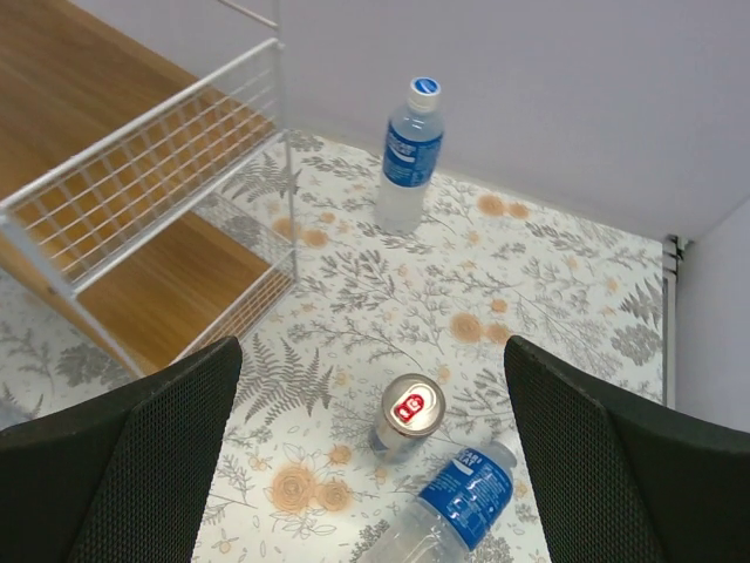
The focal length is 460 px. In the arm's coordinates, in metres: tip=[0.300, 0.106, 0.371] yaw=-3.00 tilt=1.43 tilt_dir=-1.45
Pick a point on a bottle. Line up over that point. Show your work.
Bottle: pixel (415, 123)
Going straight down, the gripper lands at: (342, 496)
Gap right in the image ≈ 0.059 m
Gap up in the image ≈ 0.333 m
Image right, in the arm's axes = (cos(yaw), sin(yaw)) = (cos(-3.00), sin(-3.00)) = (-0.990, -0.141)
Image up, in the arm's axes = (-sin(yaw), cos(yaw)) = (0.141, -0.990)
Move = gap right * image right + gap up * image up = 0.059 * (-0.990, -0.141) + 0.333 * (0.141, -0.990) = (-0.011, -0.338) m
Goal = tip + move = (0.300, 0.106) + (-0.011, -0.338) = (0.289, -0.232) m
Distance to move = sqrt((-0.011)^2 + (-0.338)^2) = 0.338 m
Lined up already (within 0.02 m)? 0.338 >= 0.02, so no
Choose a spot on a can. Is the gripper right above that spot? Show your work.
Can: pixel (410, 413)
Going straight down, the gripper lands at: (342, 496)
Gap right in the image ≈ 0.049 m
Gap up in the image ≈ 0.046 m
Image right, in the arm's axes = (cos(yaw), sin(yaw)) = (cos(-3.00), sin(-3.00)) = (-0.990, -0.141)
Image up, in the arm's axes = (-sin(yaw), cos(yaw)) = (0.141, -0.990)
Move = gap right * image right + gap up * image up = 0.049 * (-0.990, -0.141) + 0.046 * (0.141, -0.990) = (-0.042, -0.052) m
Goal = tip + move = (0.300, 0.106) + (-0.042, -0.052) = (0.258, 0.054) m
Distance to move = sqrt((-0.042)^2 + (-0.052)^2) = 0.067 m
Lined up (within 0.02 m)? 0.067 >= 0.02, so no
